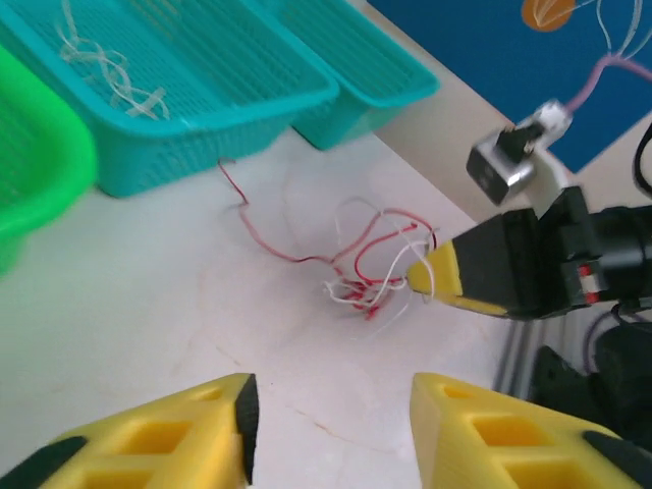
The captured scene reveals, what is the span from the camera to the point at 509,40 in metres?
0.552

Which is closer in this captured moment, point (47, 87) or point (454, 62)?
point (47, 87)

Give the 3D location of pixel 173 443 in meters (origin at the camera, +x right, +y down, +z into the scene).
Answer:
(-0.028, 0.036, 0.072)

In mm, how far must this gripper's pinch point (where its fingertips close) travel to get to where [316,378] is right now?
225

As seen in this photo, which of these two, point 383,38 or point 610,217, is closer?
point 610,217

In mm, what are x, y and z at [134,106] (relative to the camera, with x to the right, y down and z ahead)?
(-189, -135, 391)

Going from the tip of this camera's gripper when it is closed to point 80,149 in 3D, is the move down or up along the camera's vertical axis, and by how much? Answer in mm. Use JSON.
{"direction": "up", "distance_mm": 85}

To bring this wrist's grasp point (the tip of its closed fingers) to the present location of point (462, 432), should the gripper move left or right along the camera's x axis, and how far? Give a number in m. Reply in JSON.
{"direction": "right", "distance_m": 0.020}

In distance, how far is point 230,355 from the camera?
0.285m

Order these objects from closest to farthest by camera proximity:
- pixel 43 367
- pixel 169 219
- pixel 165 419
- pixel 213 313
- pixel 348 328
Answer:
1. pixel 165 419
2. pixel 43 367
3. pixel 213 313
4. pixel 169 219
5. pixel 348 328

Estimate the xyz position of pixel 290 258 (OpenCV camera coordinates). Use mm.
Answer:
(-33, 13, 373)

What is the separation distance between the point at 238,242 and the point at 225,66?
230 millimetres

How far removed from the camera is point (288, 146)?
1.600 ft

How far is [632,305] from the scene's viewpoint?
9.28 inches

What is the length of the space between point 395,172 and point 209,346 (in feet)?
1.289

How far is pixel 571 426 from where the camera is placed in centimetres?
6.6

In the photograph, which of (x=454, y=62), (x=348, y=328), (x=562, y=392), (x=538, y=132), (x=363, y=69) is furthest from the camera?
(x=363, y=69)

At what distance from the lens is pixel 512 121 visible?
590mm

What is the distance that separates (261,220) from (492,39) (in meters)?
0.437

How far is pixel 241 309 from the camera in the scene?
0.314 m

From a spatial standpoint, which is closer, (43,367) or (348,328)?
(43,367)

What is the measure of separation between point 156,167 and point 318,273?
167 millimetres

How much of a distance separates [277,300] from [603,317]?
0.549 meters

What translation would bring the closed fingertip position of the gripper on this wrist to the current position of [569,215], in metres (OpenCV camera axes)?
(0.131, -0.050, 0.123)

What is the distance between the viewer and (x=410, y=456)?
0.303 meters

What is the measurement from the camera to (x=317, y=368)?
31.4 centimetres

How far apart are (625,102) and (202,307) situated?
0.576m
